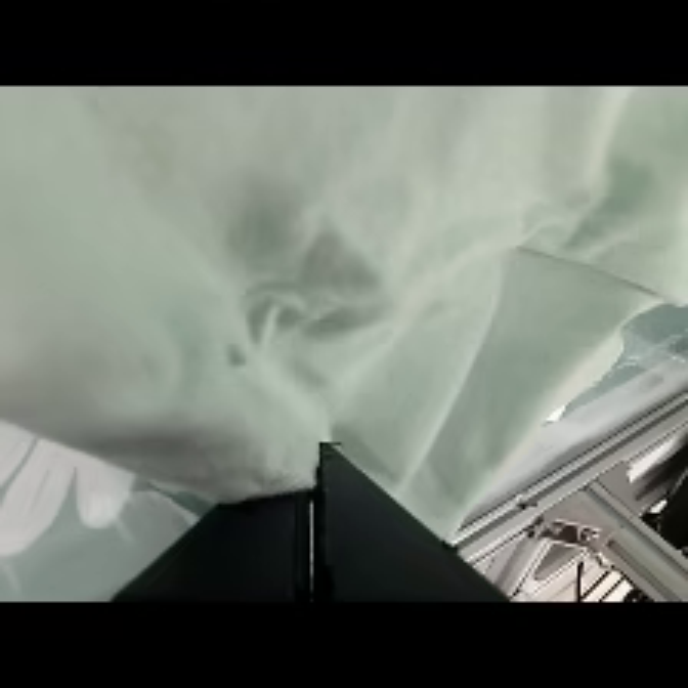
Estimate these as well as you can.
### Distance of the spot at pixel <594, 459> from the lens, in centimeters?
40.9 cm

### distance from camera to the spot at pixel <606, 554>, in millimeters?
389 mm

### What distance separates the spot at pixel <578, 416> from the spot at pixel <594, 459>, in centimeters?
6.1 cm

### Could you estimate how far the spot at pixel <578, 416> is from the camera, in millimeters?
361 mm

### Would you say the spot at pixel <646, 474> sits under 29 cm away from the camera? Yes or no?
no

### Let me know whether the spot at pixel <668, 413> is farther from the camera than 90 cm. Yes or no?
no

